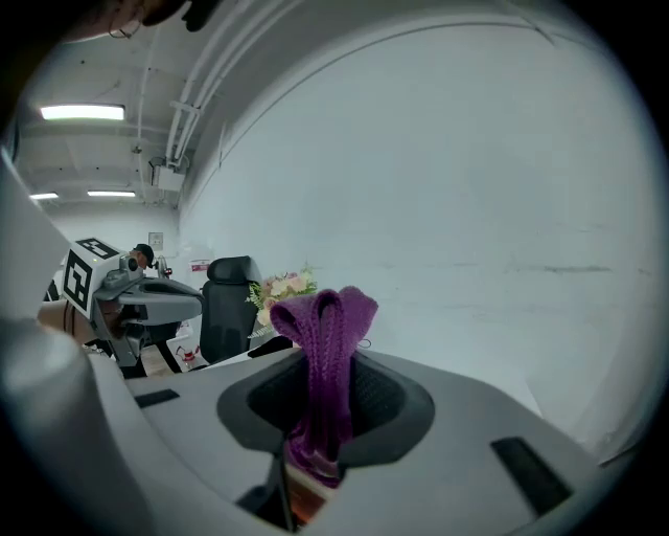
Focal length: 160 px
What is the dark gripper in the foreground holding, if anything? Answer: A purple cloth is held in the dark gripper.
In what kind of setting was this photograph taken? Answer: It was taken in an indoor room with white walls and bright ceiling lights.
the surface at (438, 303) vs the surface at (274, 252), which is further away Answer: the surface at (274, 252)
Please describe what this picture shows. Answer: The picture is a fisheye view of a gripper holding a purple cloth, with flowers, a black chair, a person in a dark cap and equipment bearing black-and-white markers in the background.
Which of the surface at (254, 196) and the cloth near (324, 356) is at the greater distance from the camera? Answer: the surface at (254, 196)
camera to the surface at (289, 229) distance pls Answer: 65.4 centimetres
